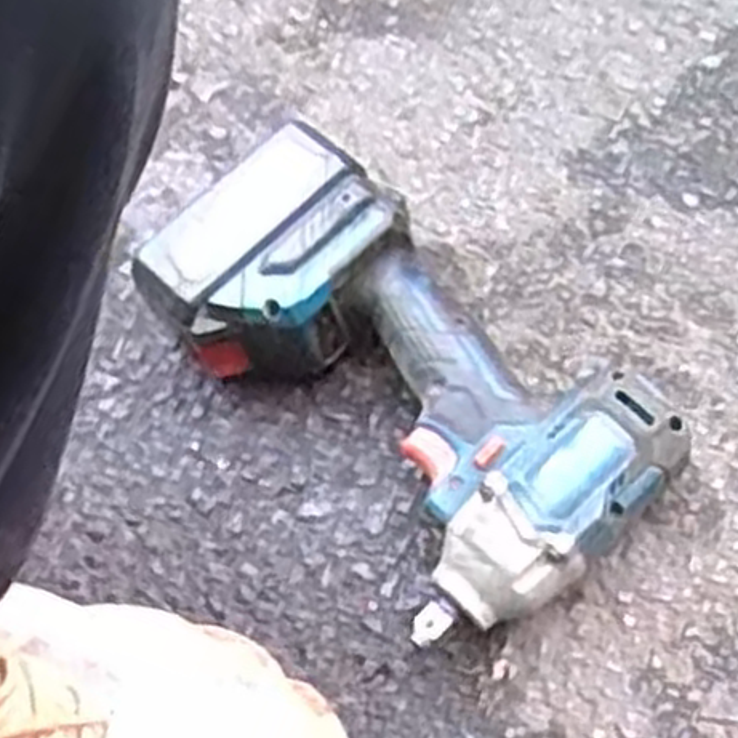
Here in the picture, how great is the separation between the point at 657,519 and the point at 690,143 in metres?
0.22

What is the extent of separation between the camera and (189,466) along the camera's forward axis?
579 millimetres

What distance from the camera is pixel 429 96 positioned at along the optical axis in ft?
2.15

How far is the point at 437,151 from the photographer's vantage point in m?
0.64

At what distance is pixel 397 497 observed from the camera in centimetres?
55.1

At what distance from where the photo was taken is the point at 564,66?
0.65 meters

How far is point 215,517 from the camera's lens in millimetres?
563

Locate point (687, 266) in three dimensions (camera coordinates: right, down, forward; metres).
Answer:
(0.163, -0.053, 0.582)

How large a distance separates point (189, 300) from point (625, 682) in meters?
0.26

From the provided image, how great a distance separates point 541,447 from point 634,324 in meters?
0.12

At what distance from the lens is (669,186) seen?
60.3 centimetres

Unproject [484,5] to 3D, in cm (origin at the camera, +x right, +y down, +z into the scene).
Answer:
(6.7, -20.5, 67.5)

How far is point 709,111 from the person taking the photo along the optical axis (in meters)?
0.62

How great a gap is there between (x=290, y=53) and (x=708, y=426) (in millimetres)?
324

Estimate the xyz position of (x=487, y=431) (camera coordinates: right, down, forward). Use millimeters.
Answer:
(52, 28, 506)

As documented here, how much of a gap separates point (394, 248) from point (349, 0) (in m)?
0.21

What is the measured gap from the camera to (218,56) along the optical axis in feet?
2.26
